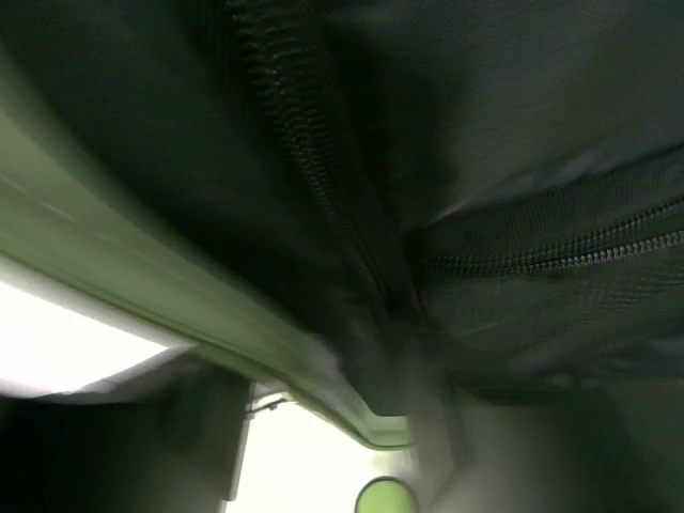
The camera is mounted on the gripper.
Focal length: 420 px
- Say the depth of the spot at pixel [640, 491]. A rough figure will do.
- 1 inch.
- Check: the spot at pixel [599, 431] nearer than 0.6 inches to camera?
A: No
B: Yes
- A: No
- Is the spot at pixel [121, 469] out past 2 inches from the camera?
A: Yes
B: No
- B: No
